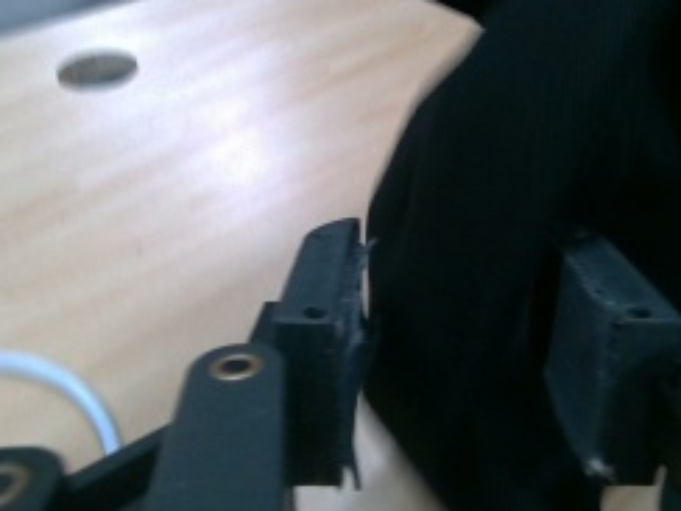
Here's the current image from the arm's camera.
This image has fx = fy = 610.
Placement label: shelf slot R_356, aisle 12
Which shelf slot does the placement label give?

The label gives shelf slot R_356.

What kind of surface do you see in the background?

A light wood-look surface

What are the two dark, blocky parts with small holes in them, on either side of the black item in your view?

They are the jaws of the gripper.

Find the depth of the spot at pixel (85, 358). Answer in m.

0.240 meters.

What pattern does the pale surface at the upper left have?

Faint wood grain streaks

